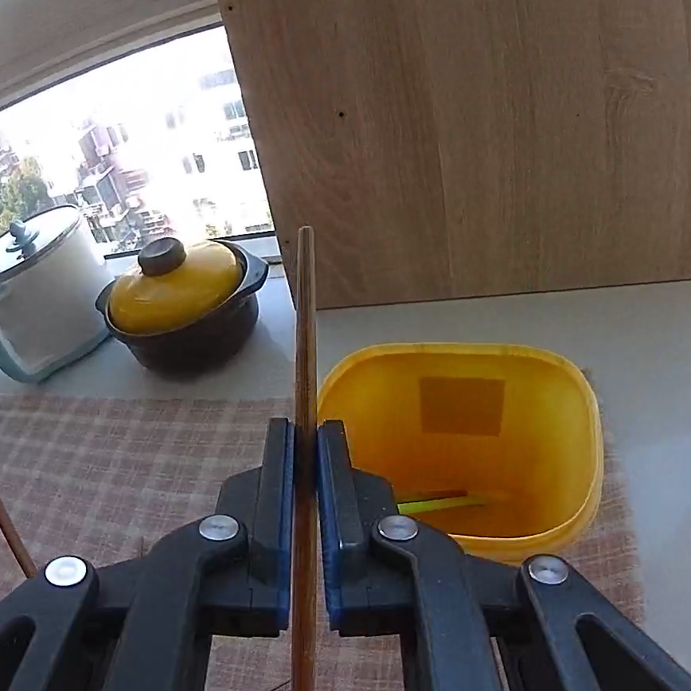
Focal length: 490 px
Input: In standard image coordinates, is the x value of the yellow container at x=493, y=423 less than half the image width?
Output: No
Input: Going by the picture, should the yellow lid be shifted right or left to make it more off-centre?
Output: Left
